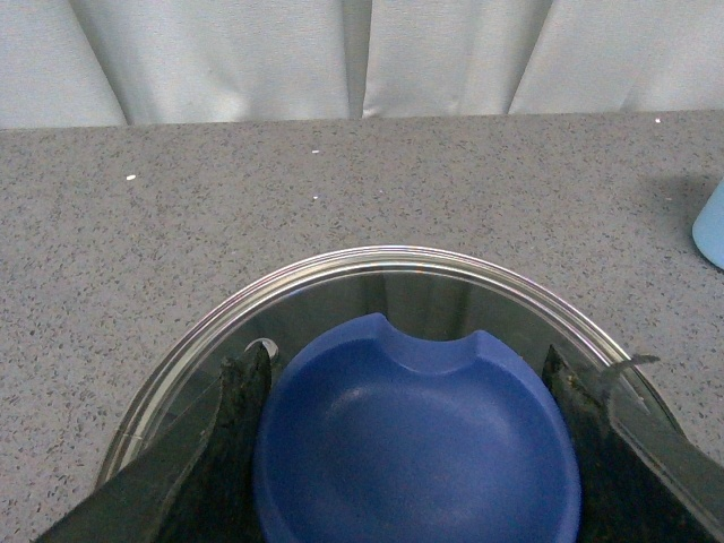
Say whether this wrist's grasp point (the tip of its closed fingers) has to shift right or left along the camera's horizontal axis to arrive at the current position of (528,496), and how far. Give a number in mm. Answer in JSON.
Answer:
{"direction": "right", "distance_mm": 18}

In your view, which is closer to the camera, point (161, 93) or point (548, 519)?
point (548, 519)

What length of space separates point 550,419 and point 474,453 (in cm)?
1.5

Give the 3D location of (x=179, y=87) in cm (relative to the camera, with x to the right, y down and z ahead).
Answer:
(-14.4, -15.1, 35.4)

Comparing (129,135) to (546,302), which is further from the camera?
(129,135)

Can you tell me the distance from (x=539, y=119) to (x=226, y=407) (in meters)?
0.386

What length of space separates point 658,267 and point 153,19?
1.246ft

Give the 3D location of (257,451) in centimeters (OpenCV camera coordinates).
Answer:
(-1.8, 3.0, 7.9)

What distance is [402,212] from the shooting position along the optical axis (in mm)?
311

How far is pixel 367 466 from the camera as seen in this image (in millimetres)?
83

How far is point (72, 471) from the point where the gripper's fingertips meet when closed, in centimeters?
18.8

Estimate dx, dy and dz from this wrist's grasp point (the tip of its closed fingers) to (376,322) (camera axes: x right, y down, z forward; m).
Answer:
(-0.007, -0.010, -0.011)

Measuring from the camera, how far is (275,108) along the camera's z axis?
1.197 feet

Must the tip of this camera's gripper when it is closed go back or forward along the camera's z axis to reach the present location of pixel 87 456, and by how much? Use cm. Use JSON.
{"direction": "forward", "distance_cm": 10.6}

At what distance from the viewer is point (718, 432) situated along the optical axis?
0.223 metres

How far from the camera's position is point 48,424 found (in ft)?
0.712

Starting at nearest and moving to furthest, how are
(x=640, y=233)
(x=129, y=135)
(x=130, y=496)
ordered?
1. (x=130, y=496)
2. (x=640, y=233)
3. (x=129, y=135)

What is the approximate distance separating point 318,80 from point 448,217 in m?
0.148

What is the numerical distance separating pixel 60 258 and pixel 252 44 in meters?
0.194

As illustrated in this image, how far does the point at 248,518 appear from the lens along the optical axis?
0.260 feet

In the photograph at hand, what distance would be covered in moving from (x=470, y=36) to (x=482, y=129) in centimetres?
7.3

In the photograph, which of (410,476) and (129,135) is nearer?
(410,476)

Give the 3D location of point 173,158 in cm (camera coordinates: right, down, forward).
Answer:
(-14.3, -9.1, 34.2)

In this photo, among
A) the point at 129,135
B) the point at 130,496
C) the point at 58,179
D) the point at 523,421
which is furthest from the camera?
the point at 129,135

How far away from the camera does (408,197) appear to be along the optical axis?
1.050ft

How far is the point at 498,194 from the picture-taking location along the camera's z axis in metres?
0.325

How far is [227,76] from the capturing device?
1.128 ft
